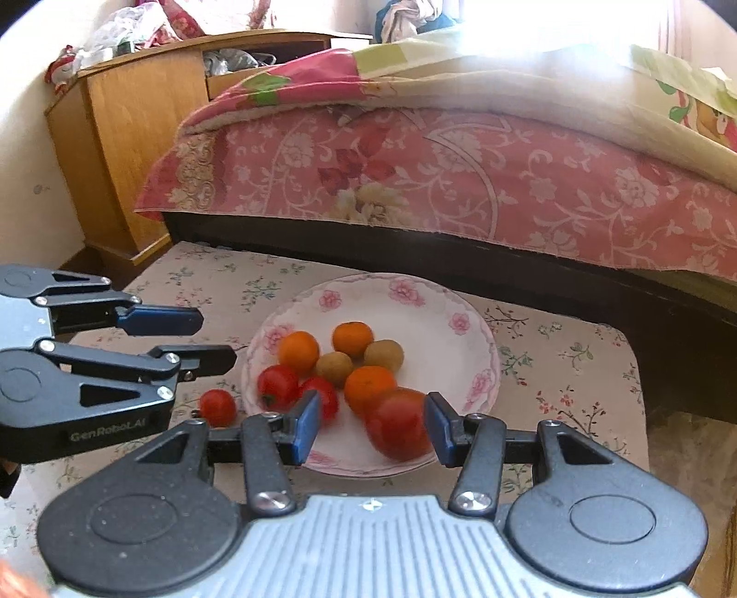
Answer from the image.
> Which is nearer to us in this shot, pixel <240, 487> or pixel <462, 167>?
pixel <240, 487>
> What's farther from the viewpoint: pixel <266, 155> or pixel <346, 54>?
pixel <266, 155>
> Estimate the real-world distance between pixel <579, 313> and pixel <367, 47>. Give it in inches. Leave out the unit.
13.2
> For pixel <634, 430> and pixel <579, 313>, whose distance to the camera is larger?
pixel <579, 313>
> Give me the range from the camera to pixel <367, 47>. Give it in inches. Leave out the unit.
10.6
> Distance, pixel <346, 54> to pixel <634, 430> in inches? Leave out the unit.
16.9
